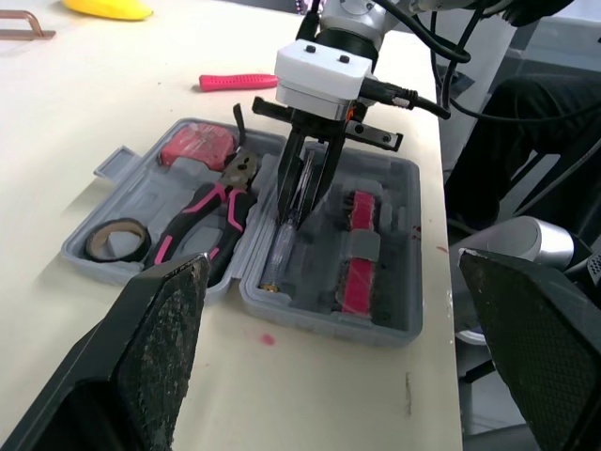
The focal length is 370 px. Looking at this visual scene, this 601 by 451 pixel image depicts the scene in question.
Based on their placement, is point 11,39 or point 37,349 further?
point 11,39

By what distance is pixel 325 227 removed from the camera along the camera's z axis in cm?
29.1

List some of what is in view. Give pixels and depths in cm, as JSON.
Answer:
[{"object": "red tape measure", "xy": [196, 148], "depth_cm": 33.7}]

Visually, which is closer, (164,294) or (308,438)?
(164,294)

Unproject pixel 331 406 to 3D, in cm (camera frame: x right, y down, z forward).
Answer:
(1.5, 10.0, 20.5)

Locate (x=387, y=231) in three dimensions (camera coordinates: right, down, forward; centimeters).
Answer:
(6.5, 0.3, 28.9)

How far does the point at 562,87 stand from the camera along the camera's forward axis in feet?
2.95

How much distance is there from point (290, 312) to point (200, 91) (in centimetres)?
34.1

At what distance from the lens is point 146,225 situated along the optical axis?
0.27m

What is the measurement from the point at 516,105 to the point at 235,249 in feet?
3.11

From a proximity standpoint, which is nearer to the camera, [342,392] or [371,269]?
[342,392]

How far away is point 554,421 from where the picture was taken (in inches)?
2.63

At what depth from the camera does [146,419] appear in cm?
6.3

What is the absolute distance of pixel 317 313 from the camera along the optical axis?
22.1cm

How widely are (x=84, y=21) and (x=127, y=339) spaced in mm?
732

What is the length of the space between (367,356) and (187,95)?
0.37 m

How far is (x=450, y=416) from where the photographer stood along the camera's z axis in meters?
0.21

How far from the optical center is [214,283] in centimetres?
24.1
